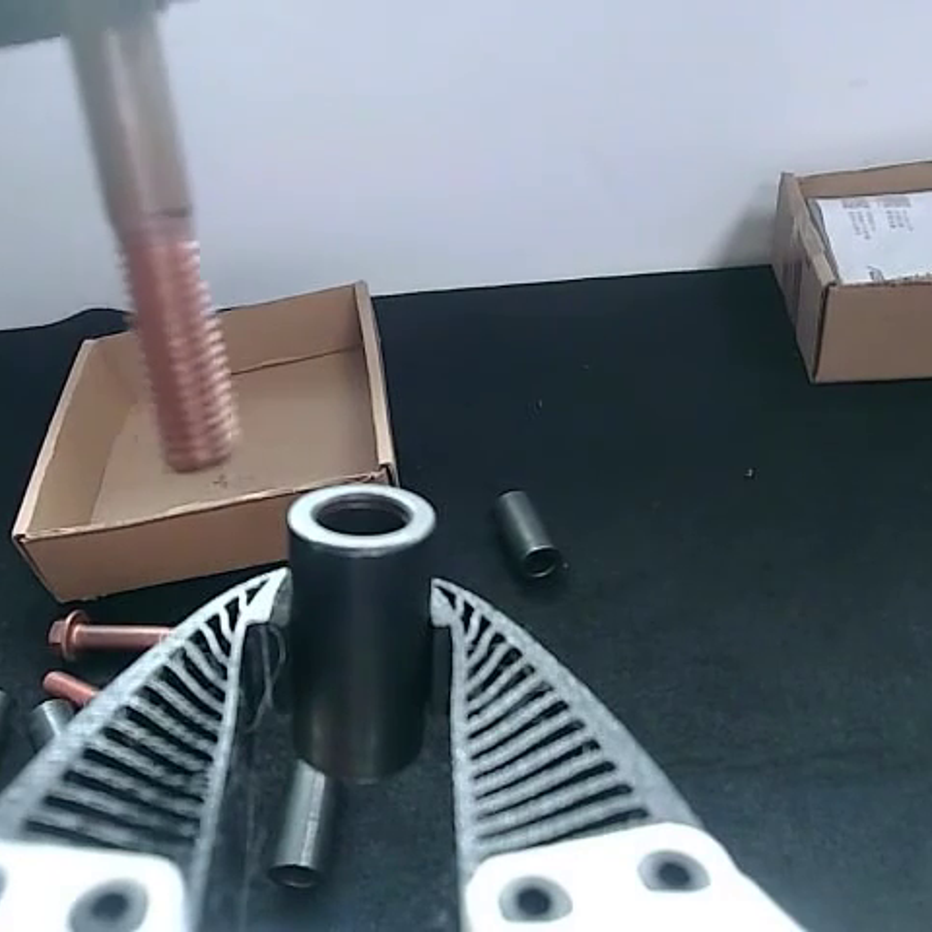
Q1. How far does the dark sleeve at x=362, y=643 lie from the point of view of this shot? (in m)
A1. Approximately 0.116 m

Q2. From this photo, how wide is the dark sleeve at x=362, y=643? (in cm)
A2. Approximately 2.0 cm

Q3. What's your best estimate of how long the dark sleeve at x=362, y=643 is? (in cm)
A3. Approximately 4.2 cm

